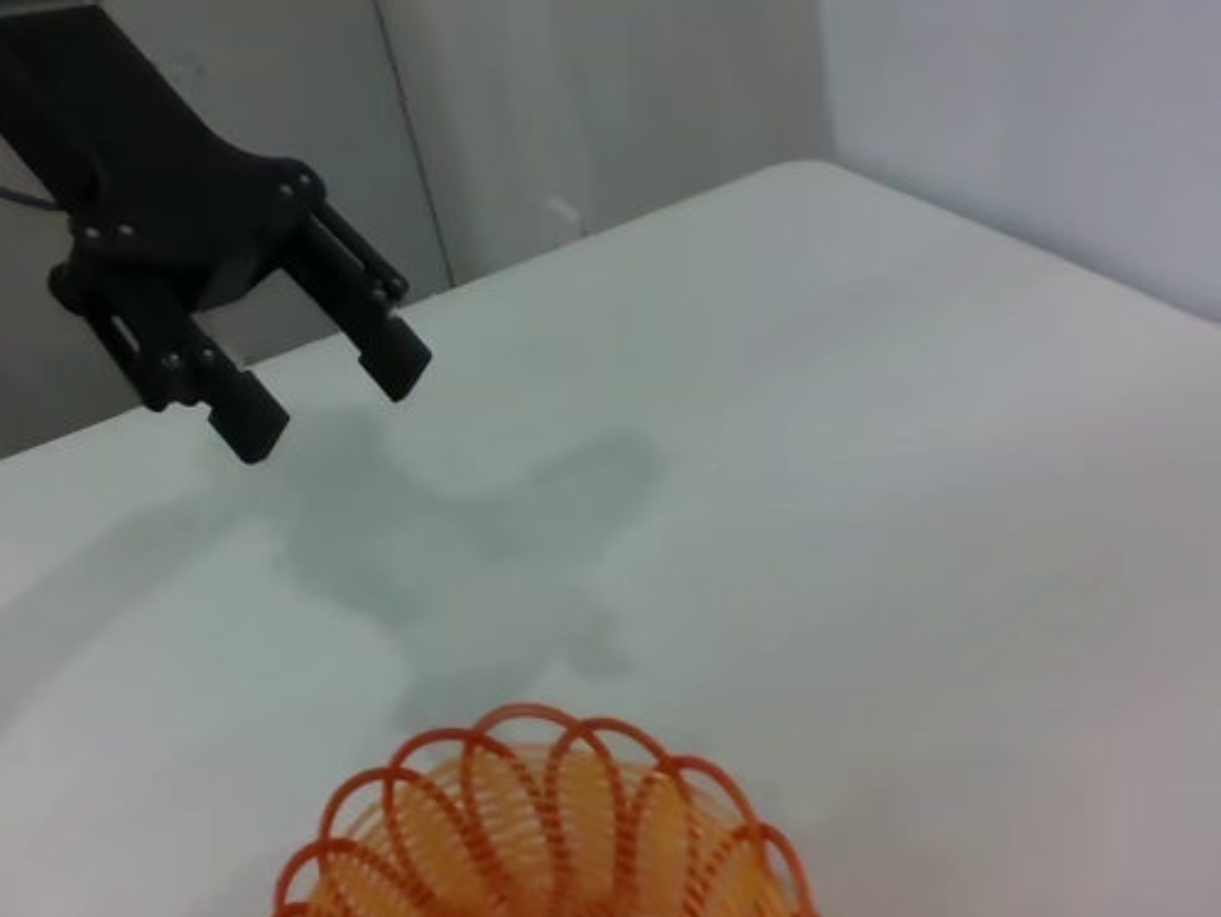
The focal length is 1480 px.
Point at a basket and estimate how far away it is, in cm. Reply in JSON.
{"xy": [489, 852], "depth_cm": 42.6}
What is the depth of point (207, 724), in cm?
55.8
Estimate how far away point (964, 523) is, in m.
0.565
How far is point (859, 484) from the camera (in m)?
0.601
